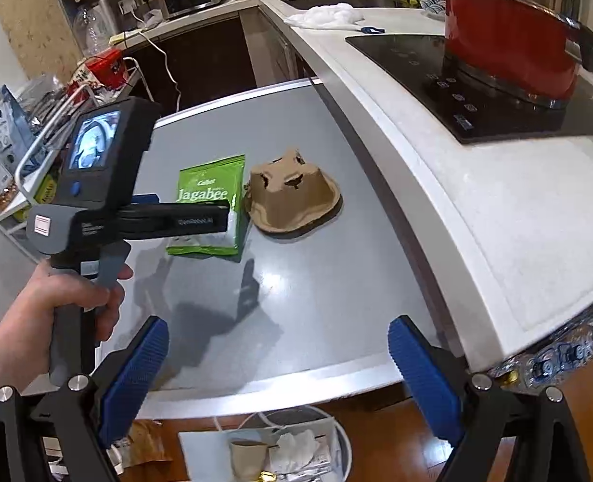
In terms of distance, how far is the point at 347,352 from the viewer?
0.785ft

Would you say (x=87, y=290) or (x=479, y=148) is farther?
(x=479, y=148)

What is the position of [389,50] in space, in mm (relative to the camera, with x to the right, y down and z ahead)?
(128, -254, 324)

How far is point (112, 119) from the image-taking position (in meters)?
0.162

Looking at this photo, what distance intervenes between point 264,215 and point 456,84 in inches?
10.35

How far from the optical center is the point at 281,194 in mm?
299

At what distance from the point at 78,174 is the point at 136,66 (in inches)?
50.25

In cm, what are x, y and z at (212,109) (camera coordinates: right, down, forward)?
(-16.0, -25.8, 52.4)

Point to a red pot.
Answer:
[505,43]

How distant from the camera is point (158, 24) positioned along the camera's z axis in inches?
38.45

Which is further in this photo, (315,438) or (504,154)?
(315,438)

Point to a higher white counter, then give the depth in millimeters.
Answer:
(510, 218), 155 millimeters

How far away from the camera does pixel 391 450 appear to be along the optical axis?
702 millimetres

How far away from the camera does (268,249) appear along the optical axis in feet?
1.028

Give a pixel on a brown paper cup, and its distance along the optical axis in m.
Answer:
(249, 454), 0.502 m

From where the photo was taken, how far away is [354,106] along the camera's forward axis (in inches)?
10.56

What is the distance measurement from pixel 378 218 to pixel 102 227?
265 millimetres

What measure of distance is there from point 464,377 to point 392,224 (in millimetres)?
249

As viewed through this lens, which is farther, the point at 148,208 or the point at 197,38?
the point at 197,38

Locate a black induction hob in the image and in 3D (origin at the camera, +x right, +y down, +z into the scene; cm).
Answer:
[478, 97], at (18.9, -14.6, 23.6)

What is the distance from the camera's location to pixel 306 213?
1.044ft
